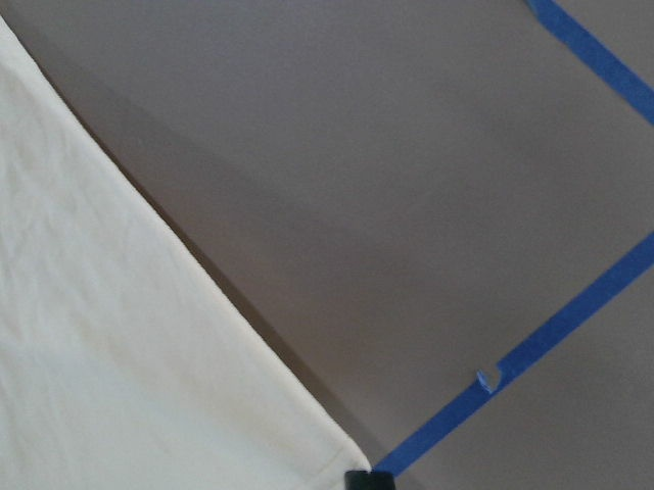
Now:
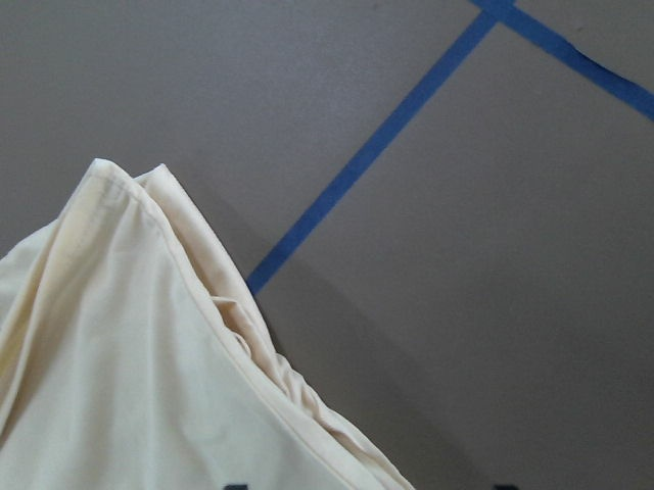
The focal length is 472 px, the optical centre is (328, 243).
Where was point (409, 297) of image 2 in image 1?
out of view
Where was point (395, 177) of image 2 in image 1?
out of view
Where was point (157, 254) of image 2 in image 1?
out of view
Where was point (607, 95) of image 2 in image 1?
out of view
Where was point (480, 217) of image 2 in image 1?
out of view
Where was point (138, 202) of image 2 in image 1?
out of view
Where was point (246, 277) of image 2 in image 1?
out of view
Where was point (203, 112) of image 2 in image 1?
out of view
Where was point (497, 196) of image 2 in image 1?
out of view
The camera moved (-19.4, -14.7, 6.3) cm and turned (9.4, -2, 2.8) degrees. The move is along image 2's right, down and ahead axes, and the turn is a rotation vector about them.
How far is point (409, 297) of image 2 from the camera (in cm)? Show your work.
Same point in image 1: out of view, so can't triangulate
Estimated depth ≈ 22.5 cm
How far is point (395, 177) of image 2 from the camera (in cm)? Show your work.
Same point in image 1: out of view, so can't triangulate
Estimated depth ≈ 23.4 cm
